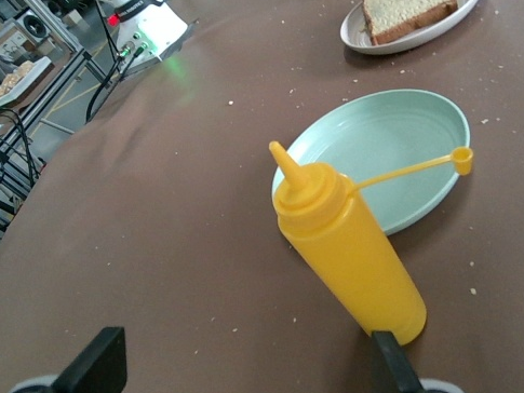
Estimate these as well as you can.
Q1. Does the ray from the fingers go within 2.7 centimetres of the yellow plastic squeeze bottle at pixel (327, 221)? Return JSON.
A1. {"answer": false}

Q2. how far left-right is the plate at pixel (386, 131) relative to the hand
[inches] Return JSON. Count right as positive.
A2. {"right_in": 5.0}

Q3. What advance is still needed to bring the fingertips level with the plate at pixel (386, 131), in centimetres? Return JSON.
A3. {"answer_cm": 29.1}

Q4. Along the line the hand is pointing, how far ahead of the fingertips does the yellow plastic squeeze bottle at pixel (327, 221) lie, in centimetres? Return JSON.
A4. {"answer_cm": 5.2}

